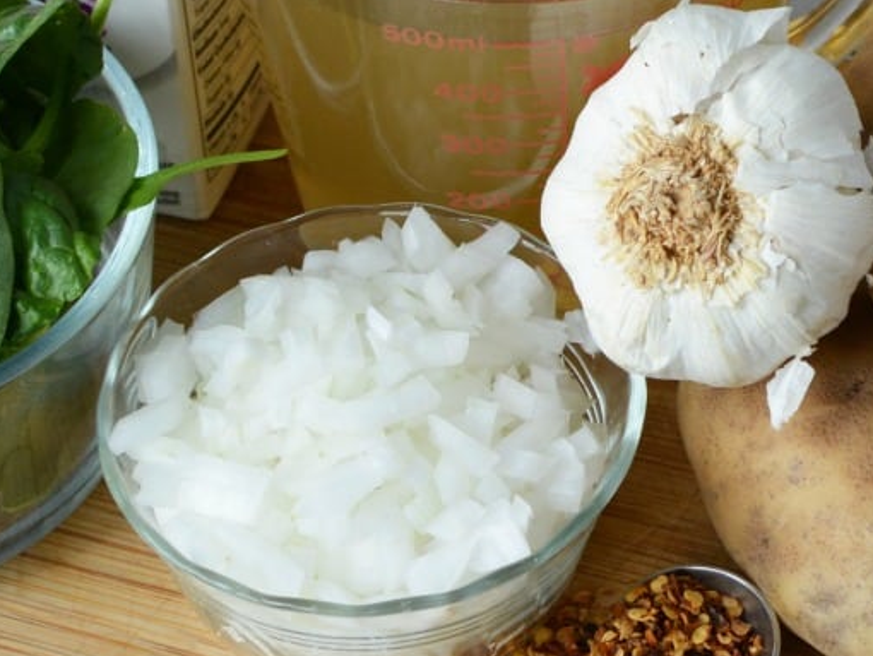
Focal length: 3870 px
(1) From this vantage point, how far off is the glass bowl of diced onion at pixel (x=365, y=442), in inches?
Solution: about 30.4 in
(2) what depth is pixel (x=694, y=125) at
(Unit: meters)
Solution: about 0.761 m
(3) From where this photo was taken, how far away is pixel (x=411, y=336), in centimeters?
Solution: about 78.9 cm
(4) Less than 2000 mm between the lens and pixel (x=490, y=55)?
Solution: yes
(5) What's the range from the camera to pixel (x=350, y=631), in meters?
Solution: about 0.757 m
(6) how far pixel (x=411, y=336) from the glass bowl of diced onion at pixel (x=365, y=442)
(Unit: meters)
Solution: about 0.027 m
